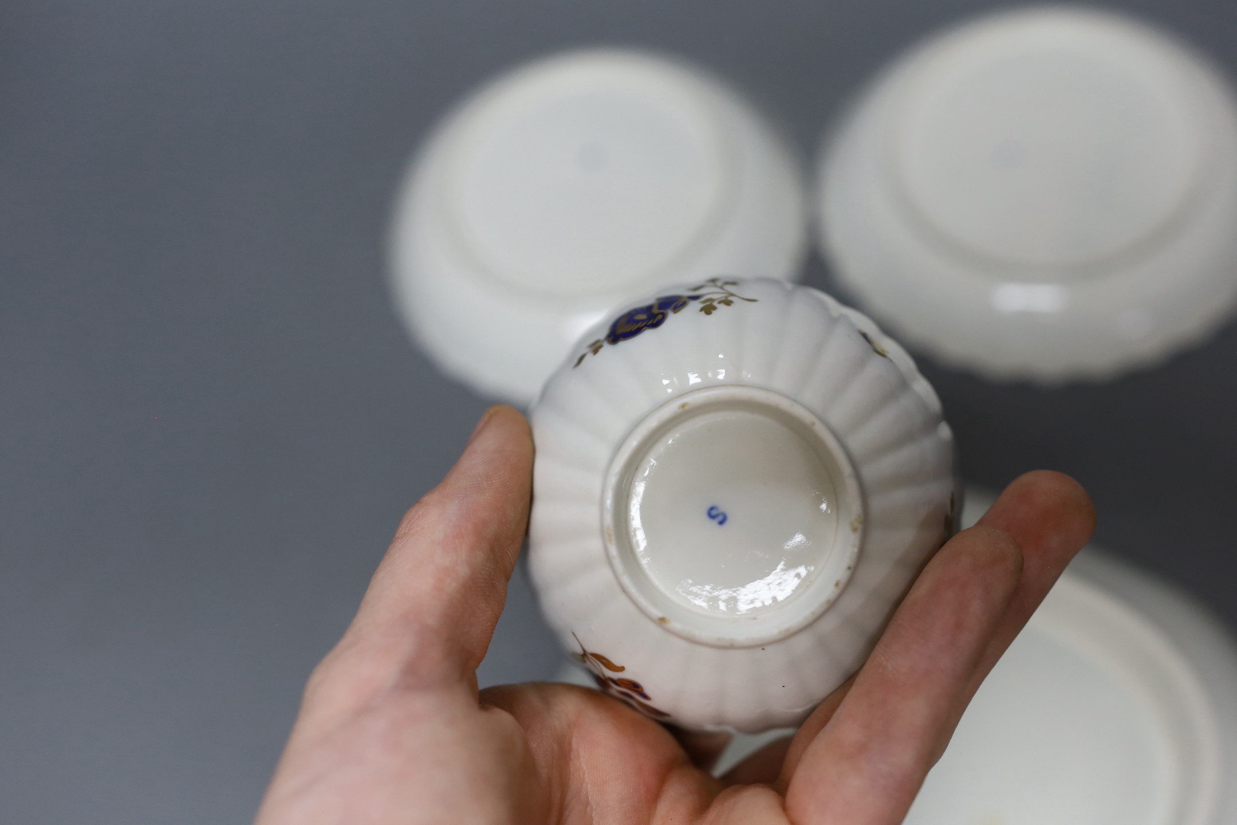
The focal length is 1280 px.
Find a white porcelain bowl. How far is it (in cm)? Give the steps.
Position in the image: (732, 497)
Edges: (647, 712), (814, 290)
Span in pixels = √((814 - 647)² + (712 - 290)²) = 454 px
Actual span ≈ 8.3 cm
Depth = focal length · actual span / span in pixels = 1280 · 8.3 / 454 = 23.4 cm
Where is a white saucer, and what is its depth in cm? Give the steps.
Position in the image: (582, 209)
Edges: (392, 287), (771, 128)
Span in pixels = √((771 - 392)² + (287 - 128)²) = 411 px
Actual span ≈ 12.4 cm
Depth = focal length · actual span / span in pixels = 1280 · 12.4 / 411 = 38.6 cm
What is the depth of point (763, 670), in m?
0.230
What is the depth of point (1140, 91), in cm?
37.7
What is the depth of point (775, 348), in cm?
23.7
